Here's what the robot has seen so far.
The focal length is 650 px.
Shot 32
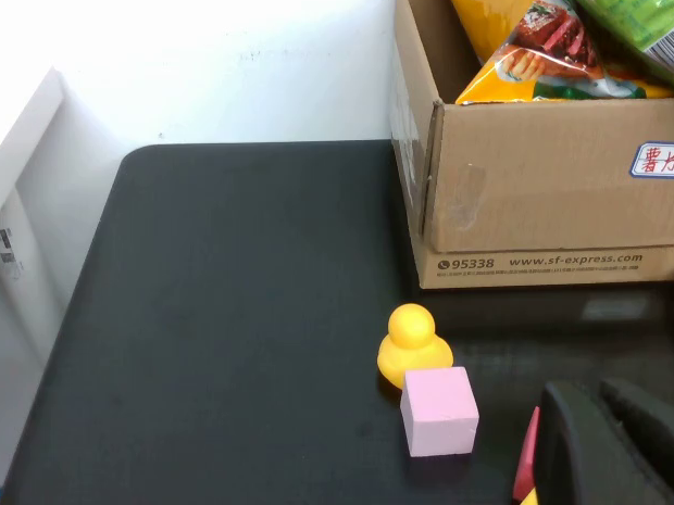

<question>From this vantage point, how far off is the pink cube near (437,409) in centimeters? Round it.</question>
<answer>36</answer>
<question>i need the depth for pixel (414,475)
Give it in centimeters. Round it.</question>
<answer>36</answer>
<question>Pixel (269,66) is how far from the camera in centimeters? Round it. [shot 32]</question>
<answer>59</answer>
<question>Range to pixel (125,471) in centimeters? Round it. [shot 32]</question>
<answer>36</answer>
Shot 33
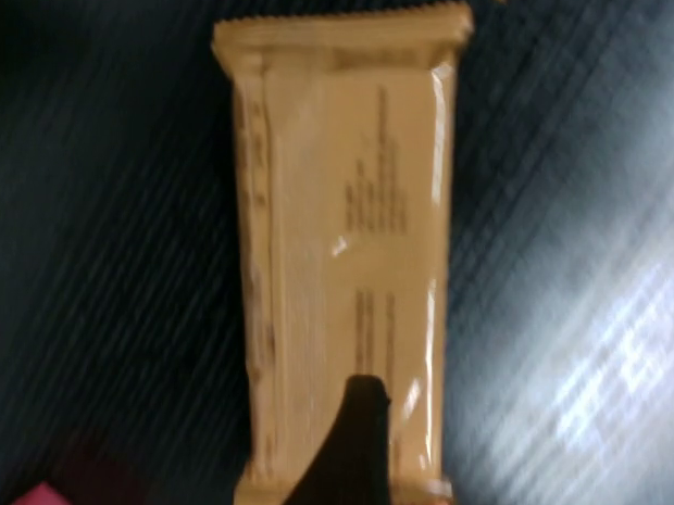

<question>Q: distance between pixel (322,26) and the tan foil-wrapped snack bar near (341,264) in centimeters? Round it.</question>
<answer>6</answer>
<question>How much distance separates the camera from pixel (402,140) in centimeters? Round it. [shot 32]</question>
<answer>53</answer>
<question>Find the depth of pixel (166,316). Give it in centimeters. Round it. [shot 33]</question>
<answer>19</answer>
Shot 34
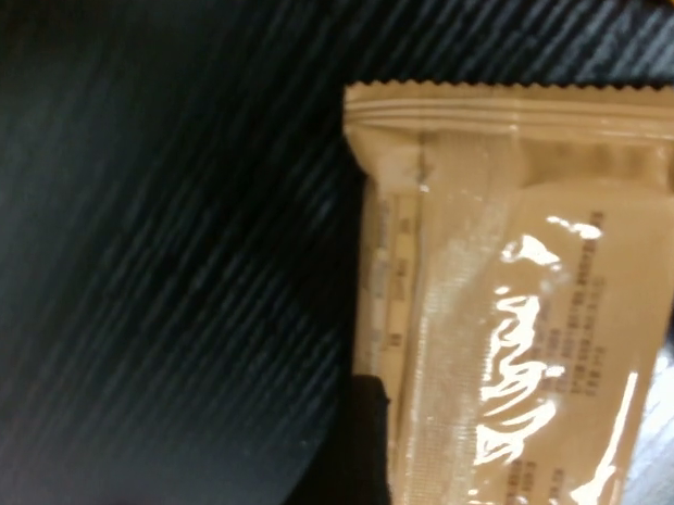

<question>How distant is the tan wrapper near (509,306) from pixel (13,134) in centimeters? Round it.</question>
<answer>10</answer>
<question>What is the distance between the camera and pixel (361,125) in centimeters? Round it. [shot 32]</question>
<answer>63</answer>
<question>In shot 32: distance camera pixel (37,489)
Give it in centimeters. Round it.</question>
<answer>35</answer>
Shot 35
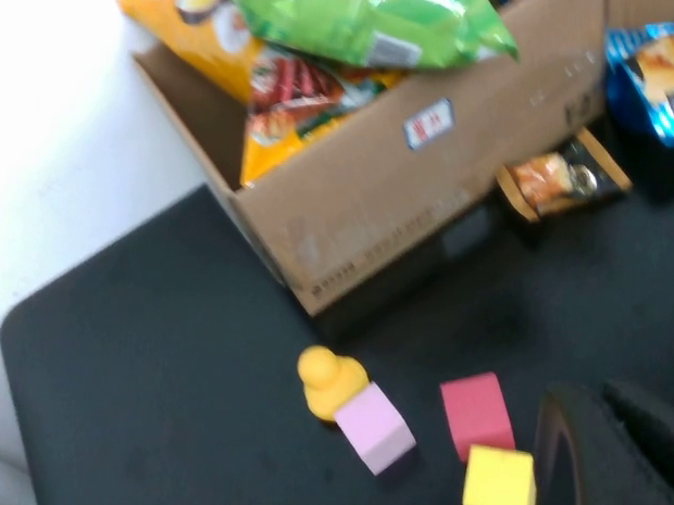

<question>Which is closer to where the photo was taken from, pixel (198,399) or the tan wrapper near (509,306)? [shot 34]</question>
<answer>tan wrapper near (509,306)</answer>
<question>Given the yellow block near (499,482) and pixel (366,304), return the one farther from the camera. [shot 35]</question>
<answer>pixel (366,304)</answer>
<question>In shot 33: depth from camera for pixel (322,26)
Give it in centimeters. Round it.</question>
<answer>16</answer>
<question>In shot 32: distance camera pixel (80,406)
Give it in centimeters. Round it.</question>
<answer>39</answer>
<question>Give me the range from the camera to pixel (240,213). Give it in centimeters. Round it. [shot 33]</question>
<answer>17</answer>
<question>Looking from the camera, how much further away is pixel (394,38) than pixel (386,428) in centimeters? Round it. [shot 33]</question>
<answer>7</answer>
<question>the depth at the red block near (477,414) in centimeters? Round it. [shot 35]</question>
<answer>41</answer>
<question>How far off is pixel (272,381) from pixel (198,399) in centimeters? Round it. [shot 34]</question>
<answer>2</answer>
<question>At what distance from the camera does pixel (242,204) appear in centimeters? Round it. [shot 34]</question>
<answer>14</answer>
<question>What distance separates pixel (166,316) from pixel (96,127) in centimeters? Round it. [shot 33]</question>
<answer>6</answer>
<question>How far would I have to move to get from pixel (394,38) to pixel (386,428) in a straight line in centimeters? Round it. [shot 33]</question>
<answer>10</answer>
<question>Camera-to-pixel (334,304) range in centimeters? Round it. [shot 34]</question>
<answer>15</answer>
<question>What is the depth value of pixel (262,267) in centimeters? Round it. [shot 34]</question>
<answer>14</answer>
